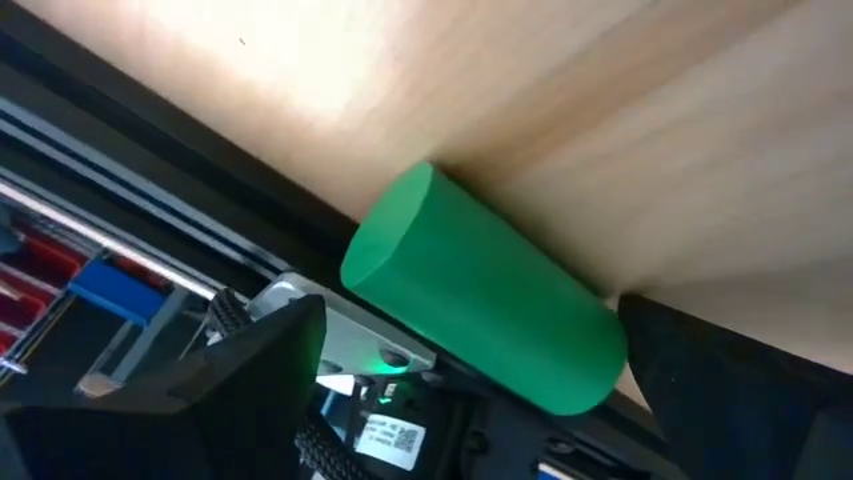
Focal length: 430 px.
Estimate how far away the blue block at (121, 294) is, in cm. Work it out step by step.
True size ≈ 50.5 cm
Opposite edges: (80, 273), (154, 312)
Size in the image = √((154 - 80)² + (312 - 273)²) = 84 px
Depth = focal length · true size / size in the image = 430 · 50.5 / 84 = 258.5 cm
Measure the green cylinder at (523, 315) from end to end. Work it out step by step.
True size ≈ 6.5 cm
Opposite edges: (370, 213), (617, 378)
Size in the image = √((617 - 370)² + (378 - 213)²) = 297 px
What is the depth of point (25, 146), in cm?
11.5
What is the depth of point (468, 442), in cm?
11.8
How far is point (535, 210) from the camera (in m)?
0.088
